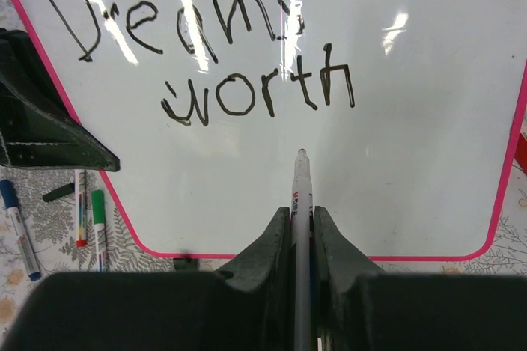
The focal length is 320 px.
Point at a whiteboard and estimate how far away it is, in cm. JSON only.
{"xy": [370, 79], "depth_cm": 22.4}
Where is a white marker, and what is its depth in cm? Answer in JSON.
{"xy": [302, 184], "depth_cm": 15.7}
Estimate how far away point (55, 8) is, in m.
0.23
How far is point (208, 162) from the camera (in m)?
0.28
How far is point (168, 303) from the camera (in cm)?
3.2
